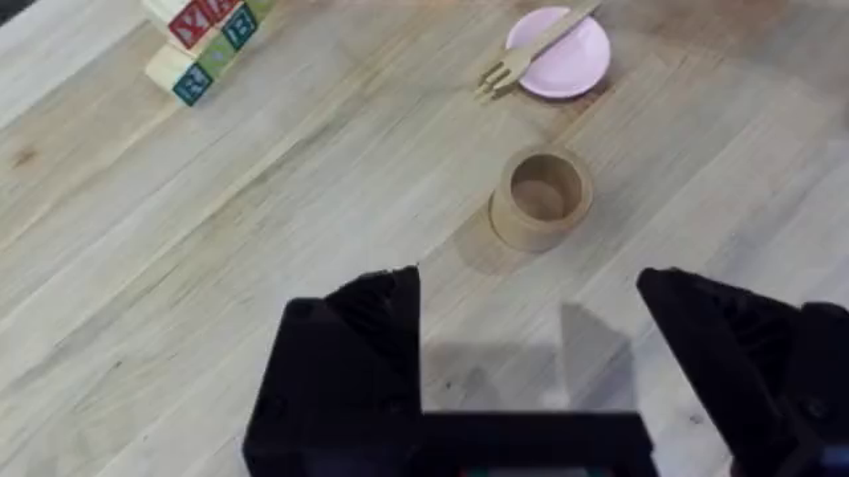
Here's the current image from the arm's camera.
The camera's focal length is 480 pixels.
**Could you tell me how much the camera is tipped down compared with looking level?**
75 deg

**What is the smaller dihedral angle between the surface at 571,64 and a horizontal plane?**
3 deg

